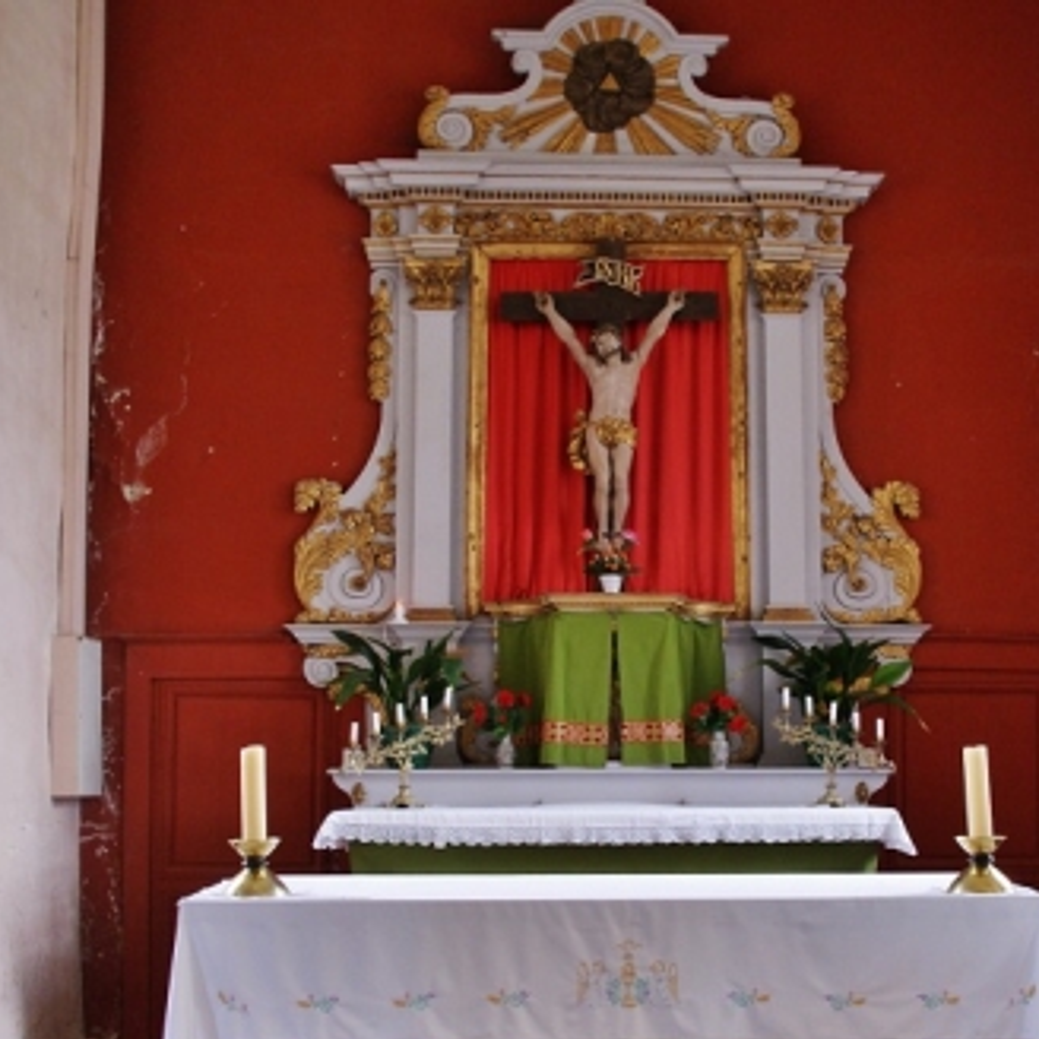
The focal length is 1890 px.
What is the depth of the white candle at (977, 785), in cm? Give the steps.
Endpoints: (975, 744), (980, 838)
Physical span ≈ 26.3 cm
Span in pixels = sqrt((980 - 975)^2 + (838 - 744)^2) = 94 px
Distance = focal length * physical span / span in pixels = 1890 * 26.3 / 94 = 528.8 cm
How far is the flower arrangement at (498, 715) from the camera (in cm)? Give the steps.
Endpoints: (461, 713), (534, 713)
Physical span ≈ 32.1 cm
Span in pixels = 534 - 461 = 73 px
Distance = focal length * physical span / span in pixels = 1890 * 32.1 / 73 = 831.1 cm
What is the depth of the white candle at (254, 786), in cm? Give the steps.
Endpoints: (252, 744), (254, 841)
Physical span ≈ 27.1 cm
Span in pixels = sqrt((254 - 252)^2 + (841 - 744)^2) = 97 px
Distance = focal length * physical span / span in pixels = 1890 * 27.1 / 97 = 528.0 cm
